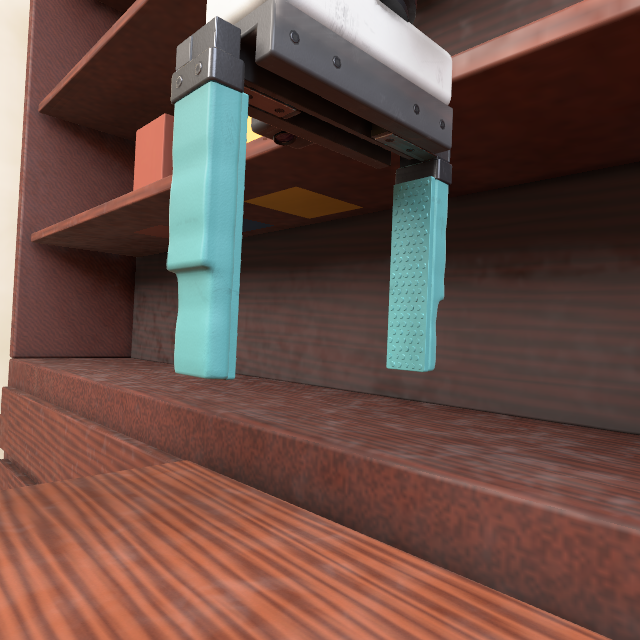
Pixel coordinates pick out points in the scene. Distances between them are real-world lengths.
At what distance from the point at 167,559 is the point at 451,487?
0.861 ft

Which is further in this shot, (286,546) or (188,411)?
(188,411)

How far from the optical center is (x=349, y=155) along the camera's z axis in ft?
0.83

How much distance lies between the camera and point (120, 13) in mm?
1924

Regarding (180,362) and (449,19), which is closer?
(180,362)

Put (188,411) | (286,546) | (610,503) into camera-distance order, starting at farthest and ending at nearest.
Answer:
1. (188,411)
2. (286,546)
3. (610,503)

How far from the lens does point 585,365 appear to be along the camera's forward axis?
2.519ft

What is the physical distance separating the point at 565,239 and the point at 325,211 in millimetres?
502

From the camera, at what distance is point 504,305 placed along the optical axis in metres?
0.87

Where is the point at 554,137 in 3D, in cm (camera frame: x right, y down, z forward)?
(31.0, -24.2, 65.6)

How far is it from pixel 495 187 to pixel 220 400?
2.041 ft

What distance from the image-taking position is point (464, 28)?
3.119ft

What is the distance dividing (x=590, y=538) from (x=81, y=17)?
2215 millimetres

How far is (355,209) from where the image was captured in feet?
3.52

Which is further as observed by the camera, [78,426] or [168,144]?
[168,144]

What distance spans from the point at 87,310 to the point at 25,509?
145.7 centimetres

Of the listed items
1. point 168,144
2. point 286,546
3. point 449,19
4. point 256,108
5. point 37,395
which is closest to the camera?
point 256,108

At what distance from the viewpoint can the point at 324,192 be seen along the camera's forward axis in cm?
95.5

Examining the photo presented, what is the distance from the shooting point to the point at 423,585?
39.7cm

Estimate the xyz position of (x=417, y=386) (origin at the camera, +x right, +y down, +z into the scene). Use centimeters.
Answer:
(19.4, 13.3, 98.8)

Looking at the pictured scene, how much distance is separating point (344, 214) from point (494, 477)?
77.1 centimetres

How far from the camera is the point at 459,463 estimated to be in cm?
51.2

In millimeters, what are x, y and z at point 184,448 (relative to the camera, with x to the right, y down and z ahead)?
(-226, 215, 827)
